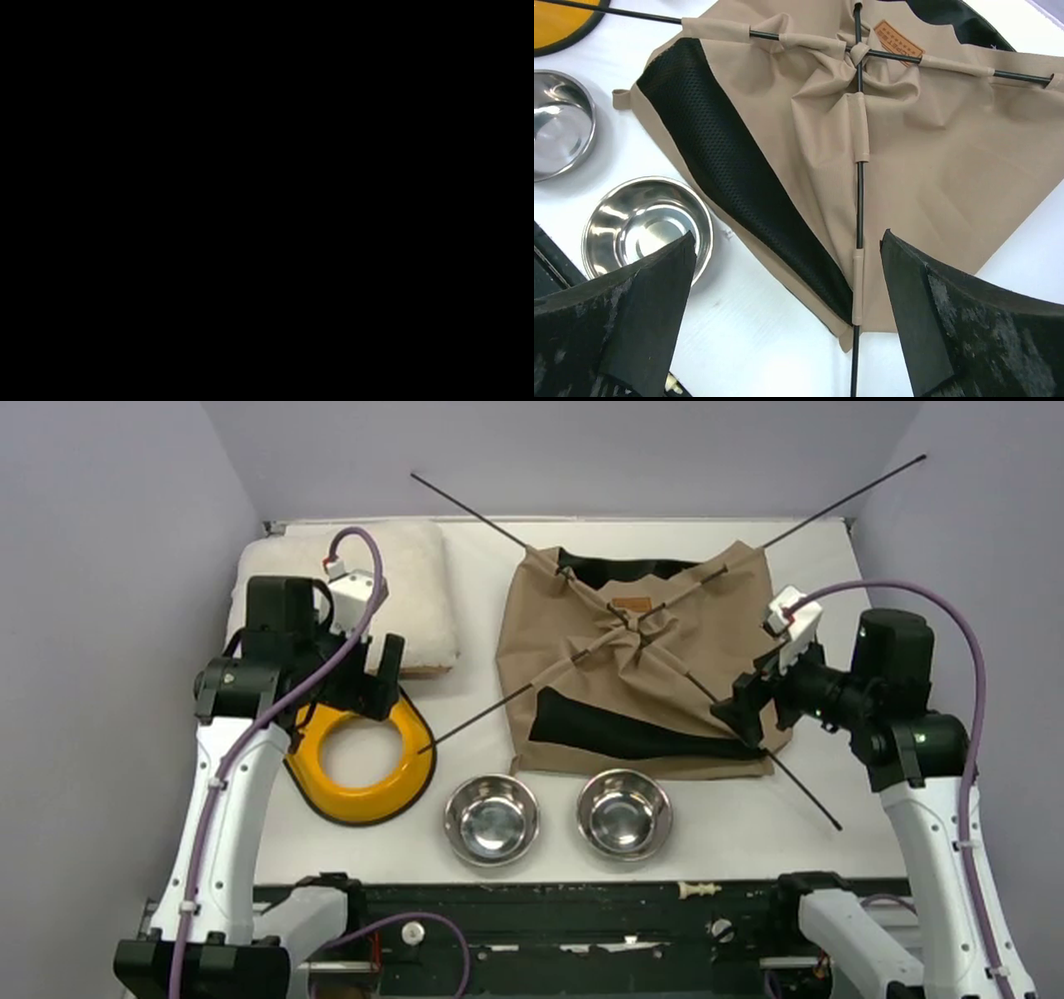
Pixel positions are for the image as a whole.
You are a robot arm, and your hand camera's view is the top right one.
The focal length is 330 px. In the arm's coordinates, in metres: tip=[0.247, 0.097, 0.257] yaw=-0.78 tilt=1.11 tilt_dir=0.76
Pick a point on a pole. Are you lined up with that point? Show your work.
Pole: at (859, 207)
Spot straight below the gripper: (784, 263)
Error right in the picture ~ 0.075 m
Error up in the picture ~ 0.053 m
Picture right, in the arm's axes = (cos(yaw), sin(yaw)) = (cos(-0.78), sin(-0.78)) = (0.711, -0.703)
Picture up, in the arm's axes = (-sin(yaw), cos(yaw)) = (0.703, 0.711)
Move = error right * picture right + error up * picture up = 0.075 * (0.711, -0.703) + 0.053 * (0.703, 0.711) = (0.091, -0.015) m
Goal = tip + move = (0.247, 0.097) + (0.091, -0.015) = (0.338, 0.082) m
Distance to move = sqrt(0.091**2 + (-0.015)**2) = 0.092 m
Lined up (within 0.02 m)? 0.092 >= 0.02, so no
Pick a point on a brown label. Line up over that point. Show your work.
Brown label: at (898, 40)
Spot straight below the gripper: (784, 263)
Error right in the picture ~ 0.136 m
Error up in the picture ~ 0.258 m
Picture right, in the arm's axes = (cos(yaw), sin(yaw)) = (cos(-0.78), sin(-0.78)) = (0.711, -0.703)
Picture up, in the arm's axes = (-sin(yaw), cos(yaw)) = (0.703, 0.711)
Move = error right * picture right + error up * picture up = 0.136 * (0.711, -0.703) + 0.258 * (0.703, 0.711) = (0.278, 0.088) m
Goal = tip + move = (0.247, 0.097) + (0.278, 0.088) = (0.525, 0.185) m
Distance to move = sqrt(0.278**2 + 0.088**2) = 0.292 m
Lined up before the move (within 0.02 m)? 0.292 >= 0.02, so no
